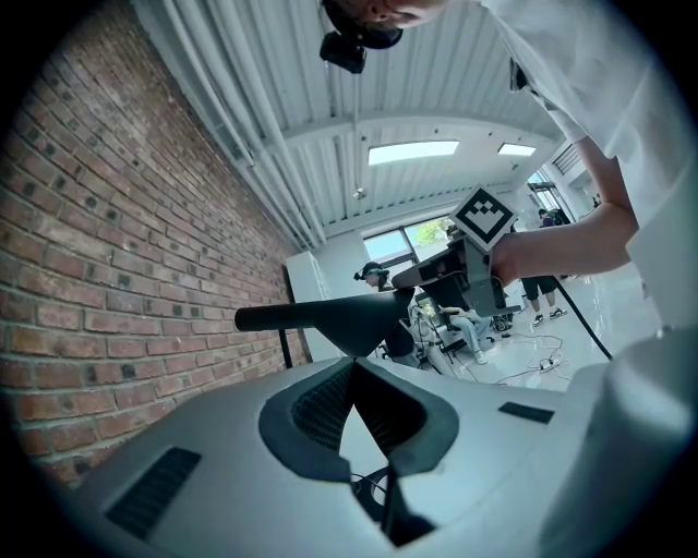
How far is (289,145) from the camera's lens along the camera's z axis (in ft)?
3.989

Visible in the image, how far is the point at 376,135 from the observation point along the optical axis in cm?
155.9

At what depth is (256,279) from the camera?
1.049 meters

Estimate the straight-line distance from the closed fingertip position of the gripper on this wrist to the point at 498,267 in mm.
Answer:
190

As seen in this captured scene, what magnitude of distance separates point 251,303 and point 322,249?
2.219 meters

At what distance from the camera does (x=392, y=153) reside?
4.782 feet

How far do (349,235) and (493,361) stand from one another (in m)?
3.017

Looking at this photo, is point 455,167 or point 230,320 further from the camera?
point 455,167

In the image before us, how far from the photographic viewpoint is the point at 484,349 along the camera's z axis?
1.923 metres

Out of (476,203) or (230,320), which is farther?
(230,320)

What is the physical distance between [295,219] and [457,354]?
314.6 centimetres

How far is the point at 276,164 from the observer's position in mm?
1511

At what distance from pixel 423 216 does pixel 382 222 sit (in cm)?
98.7

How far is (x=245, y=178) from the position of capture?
121.2cm

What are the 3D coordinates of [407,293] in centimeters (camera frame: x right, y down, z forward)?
(8.5, 2.6, 24.1)

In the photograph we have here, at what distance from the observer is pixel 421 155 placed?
5.129 feet

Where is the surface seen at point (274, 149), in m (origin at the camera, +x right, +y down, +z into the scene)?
(-0.696, -1.147, 1.197)

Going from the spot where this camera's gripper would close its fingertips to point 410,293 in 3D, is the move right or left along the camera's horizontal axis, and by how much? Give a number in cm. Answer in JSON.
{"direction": "right", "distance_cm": 8.2}

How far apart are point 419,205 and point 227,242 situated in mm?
3380

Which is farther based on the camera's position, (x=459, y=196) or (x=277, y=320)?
(x=459, y=196)

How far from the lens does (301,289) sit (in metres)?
1.539

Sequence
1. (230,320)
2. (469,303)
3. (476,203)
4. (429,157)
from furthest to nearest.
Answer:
(429,157), (230,320), (469,303), (476,203)

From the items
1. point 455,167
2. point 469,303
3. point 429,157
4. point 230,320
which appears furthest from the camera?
point 455,167

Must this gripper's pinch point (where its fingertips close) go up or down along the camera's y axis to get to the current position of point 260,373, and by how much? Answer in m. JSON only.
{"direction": "down", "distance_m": 0.454}

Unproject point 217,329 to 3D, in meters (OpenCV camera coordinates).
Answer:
(-0.560, 0.225, 0.563)

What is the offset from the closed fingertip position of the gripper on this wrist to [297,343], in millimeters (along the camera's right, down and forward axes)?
(-484, 544, 1247)

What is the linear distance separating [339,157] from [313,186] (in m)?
0.542
